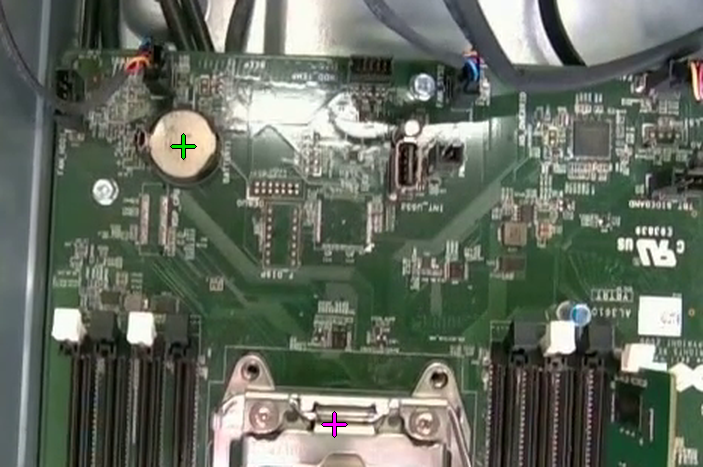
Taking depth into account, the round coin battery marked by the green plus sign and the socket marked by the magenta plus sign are 9.2 centimeters apart.
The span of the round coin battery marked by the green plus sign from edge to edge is 2.0 centimeters.
